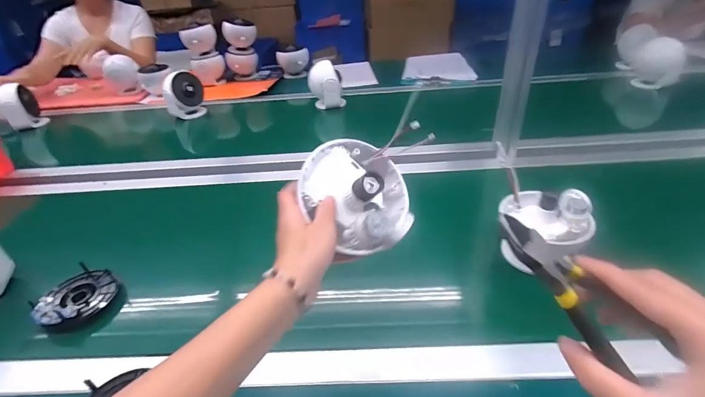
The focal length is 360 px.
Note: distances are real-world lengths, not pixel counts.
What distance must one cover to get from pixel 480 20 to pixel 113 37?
1840 mm

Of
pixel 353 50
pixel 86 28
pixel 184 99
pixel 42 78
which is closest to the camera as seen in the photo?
pixel 184 99

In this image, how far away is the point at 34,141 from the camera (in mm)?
1130

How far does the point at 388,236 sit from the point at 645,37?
4.242 feet

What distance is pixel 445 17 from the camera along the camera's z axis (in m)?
2.179

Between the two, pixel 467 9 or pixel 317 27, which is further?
pixel 317 27

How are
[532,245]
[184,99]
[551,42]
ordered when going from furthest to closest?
[551,42] > [184,99] > [532,245]

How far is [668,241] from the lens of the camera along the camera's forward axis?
3.073 ft

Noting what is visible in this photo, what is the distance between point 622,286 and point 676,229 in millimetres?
973

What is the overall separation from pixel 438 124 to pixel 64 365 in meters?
1.322

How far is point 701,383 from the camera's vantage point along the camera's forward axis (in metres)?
0.174

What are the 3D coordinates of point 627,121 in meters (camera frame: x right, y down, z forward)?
(0.897, -0.252, 1.165)

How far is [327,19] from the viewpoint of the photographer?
97.53 inches

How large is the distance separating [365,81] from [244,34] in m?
0.473

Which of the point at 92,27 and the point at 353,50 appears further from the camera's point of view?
the point at 353,50

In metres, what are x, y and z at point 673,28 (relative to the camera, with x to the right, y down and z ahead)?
(1.257, -0.665, 1.401)

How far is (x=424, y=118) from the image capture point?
124.1cm

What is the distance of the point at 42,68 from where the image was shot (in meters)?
1.208

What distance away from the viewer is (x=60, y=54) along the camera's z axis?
1248mm

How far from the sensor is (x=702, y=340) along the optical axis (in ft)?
0.591

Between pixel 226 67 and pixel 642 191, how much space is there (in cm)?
139.4

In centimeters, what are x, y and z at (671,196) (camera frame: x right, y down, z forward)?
(81.0, -0.4, 90.8)
